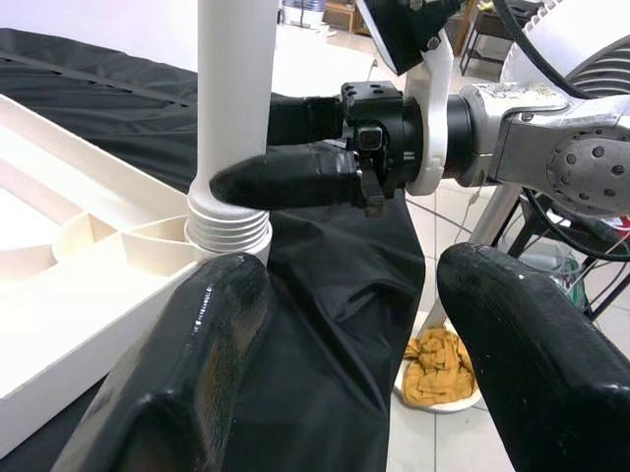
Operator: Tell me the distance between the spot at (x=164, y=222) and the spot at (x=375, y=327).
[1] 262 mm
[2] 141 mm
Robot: [2]
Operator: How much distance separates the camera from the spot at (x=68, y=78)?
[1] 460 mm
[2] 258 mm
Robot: [1]
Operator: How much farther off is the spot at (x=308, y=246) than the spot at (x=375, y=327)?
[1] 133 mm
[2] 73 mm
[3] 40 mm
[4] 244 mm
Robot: [3]
